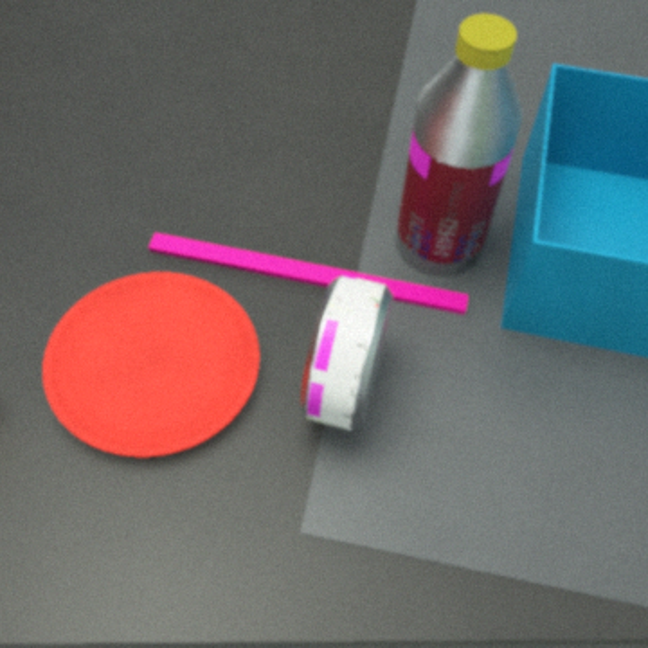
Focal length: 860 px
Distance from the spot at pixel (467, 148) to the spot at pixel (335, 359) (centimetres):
14 centimetres
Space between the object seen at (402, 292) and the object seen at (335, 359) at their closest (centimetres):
4 centimetres
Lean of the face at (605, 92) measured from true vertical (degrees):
0°
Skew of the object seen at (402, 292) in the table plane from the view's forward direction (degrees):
81°
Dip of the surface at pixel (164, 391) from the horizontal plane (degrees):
0°
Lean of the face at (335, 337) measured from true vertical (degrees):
66°
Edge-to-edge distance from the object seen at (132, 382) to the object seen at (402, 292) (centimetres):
2 centimetres
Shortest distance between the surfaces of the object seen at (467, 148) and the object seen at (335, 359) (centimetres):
6 centimetres
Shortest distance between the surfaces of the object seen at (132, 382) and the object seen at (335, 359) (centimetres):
3 centimetres
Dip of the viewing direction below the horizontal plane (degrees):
56°
